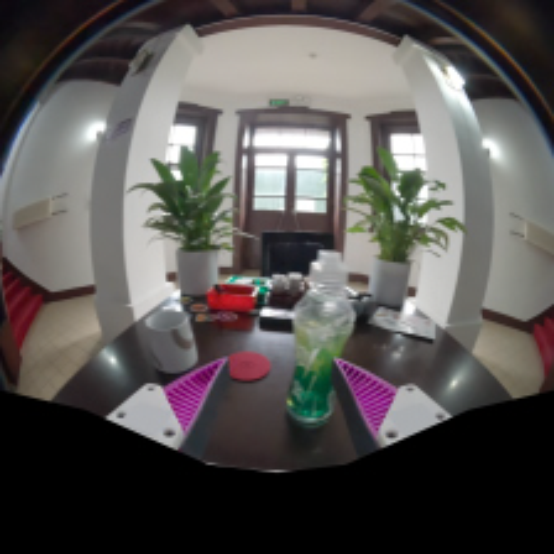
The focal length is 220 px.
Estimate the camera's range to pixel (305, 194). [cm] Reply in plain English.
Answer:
Close to 355.7 cm.
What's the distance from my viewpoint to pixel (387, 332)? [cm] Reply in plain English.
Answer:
It's roughly 50.4 cm from the lens.
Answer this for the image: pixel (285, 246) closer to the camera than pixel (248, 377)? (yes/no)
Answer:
no
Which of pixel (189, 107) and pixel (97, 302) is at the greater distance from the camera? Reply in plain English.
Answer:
I think pixel (189, 107).
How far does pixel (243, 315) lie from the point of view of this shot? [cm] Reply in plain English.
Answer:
Roughly 59.1 cm from the viewpoint.
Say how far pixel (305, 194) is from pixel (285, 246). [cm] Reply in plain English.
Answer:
Roughly 271.3 cm.
